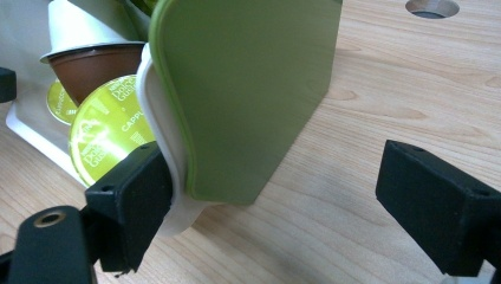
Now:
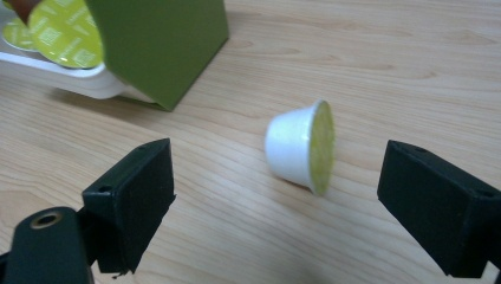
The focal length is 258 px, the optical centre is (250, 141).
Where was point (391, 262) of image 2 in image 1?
out of view
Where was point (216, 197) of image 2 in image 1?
out of view
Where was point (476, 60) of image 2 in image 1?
out of view
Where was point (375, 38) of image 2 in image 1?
out of view
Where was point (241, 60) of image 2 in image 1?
[345, 121]
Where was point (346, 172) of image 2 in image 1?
out of view
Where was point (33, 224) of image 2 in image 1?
on the gripper
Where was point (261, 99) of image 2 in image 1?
hidden
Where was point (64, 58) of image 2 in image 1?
hidden
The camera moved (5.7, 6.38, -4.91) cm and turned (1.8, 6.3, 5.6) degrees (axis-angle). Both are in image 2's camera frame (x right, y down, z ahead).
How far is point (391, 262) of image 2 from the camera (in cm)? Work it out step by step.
Same point in image 1: out of view, so can't triangulate
Depth by eye ≈ 13.0 cm
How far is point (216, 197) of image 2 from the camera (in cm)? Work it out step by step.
Same point in image 1: out of view, so can't triangulate
Depth by eye ≈ 16.2 cm
